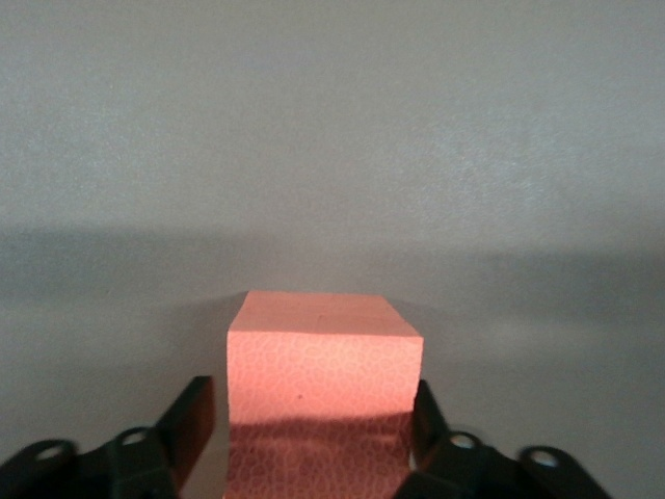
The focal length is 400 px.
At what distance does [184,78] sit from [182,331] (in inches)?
4.21

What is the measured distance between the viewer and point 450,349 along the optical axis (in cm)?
18.7

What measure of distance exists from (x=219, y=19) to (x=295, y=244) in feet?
0.322

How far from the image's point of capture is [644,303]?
193 mm

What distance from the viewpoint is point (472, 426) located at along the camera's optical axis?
0.192m

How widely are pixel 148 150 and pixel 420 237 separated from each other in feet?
0.401

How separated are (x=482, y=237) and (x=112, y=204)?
0.162 m

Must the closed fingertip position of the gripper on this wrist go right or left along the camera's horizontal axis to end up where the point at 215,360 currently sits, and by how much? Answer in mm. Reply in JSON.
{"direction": "left", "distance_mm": 43}

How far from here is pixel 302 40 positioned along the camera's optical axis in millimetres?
168

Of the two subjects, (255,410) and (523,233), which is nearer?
(255,410)

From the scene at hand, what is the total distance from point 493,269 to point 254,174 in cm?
11.6

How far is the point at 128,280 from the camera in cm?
17.2

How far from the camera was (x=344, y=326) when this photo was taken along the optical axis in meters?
0.132

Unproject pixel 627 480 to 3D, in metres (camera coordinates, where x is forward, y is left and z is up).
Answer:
(0.202, -0.147, -0.114)

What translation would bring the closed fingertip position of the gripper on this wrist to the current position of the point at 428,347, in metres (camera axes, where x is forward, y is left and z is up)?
(0.022, -0.053, 0.019)

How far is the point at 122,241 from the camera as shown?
17.0 cm

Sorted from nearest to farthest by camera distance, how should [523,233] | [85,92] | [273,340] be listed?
[273,340] → [85,92] → [523,233]

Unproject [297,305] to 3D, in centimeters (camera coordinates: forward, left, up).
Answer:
(15.7, 1.5, -2.0)

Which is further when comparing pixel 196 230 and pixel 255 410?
pixel 196 230

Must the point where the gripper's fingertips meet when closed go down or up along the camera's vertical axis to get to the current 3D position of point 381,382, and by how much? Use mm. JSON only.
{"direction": "up", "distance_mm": 22}

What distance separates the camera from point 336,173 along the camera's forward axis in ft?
0.572

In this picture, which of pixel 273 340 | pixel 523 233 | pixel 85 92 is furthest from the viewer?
pixel 523 233

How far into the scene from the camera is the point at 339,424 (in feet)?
0.411

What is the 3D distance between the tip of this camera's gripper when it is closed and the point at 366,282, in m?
0.057

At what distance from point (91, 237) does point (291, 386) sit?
0.365 ft

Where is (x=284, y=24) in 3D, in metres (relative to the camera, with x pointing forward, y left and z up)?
(0.166, 0.021, 0.096)
